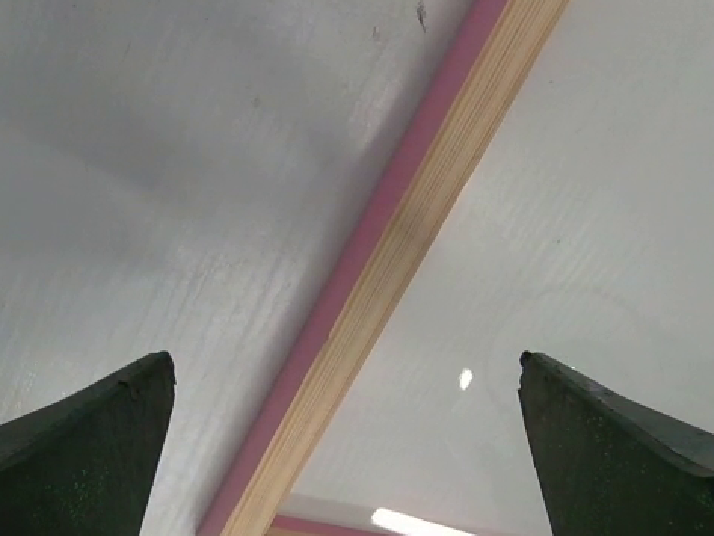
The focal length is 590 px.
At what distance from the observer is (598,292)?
0.208m

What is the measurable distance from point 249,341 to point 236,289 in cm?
1.9

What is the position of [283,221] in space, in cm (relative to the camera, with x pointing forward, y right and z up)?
(17.0, -2.1, 1.3)

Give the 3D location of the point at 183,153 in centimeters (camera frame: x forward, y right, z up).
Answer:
(15.6, -4.6, 3.0)

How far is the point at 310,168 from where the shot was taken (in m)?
0.166

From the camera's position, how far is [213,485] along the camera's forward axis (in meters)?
0.203

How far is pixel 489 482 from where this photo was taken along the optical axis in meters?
0.235

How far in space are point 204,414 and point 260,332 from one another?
35 millimetres

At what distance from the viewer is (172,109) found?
151 millimetres

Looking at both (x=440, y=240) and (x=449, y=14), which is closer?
(x=449, y=14)

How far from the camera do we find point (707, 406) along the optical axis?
0.246m

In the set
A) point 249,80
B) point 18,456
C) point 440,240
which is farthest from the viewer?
point 440,240

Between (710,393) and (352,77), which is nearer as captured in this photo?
(352,77)

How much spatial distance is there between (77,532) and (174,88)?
10.4 centimetres

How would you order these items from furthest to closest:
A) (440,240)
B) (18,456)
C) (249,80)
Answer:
(440,240), (249,80), (18,456)

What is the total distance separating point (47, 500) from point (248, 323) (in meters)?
0.097

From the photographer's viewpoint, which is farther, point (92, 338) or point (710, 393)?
point (710, 393)

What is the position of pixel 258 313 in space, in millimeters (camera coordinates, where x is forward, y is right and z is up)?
(180, -30, -14)

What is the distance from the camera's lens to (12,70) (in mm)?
140

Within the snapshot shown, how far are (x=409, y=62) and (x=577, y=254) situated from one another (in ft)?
0.285

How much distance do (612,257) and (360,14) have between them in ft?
0.382

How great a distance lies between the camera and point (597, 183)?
189mm

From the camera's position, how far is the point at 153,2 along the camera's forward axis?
0.463 feet
